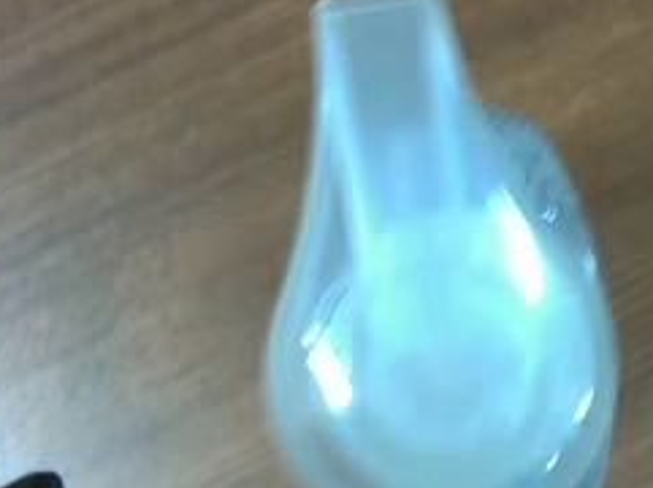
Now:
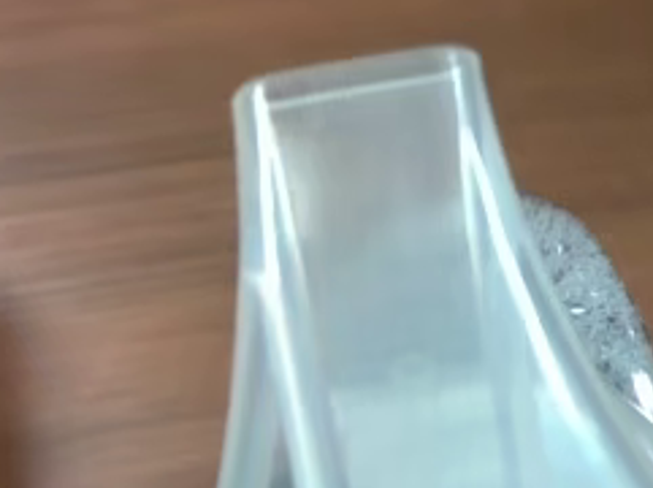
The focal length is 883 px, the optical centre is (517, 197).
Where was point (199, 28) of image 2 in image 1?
out of view
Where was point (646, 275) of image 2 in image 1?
[584, 116]
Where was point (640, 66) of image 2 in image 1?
out of view
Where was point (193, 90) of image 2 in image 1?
out of view
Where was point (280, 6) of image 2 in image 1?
out of view
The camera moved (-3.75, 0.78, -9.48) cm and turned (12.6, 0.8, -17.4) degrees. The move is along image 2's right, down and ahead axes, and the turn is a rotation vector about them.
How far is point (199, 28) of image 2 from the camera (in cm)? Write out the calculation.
Match in image 1: out of view, so can't triangulate
Estimated depth ≈ 37.1 cm
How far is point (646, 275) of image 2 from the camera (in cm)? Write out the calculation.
Match in image 1: (584, 116)
Lens distortion: small
Without the rotation = (584, 116) rotated by (-12.6, -0.8, 17.4) degrees = (564, 330)
Parallax in x = 564 − 646 = -82 px
Pixels from centre = 564 − 517 = 47 px
Depth = (focal length × move right − pixels from centre × move ahead) / parallax = (883 × (-3.75) − 47 × (-9.48)) / (-82) = (-3311.25 − (-445.56)) / (-82) = -2865.69 / (-82) = 34.9 cm
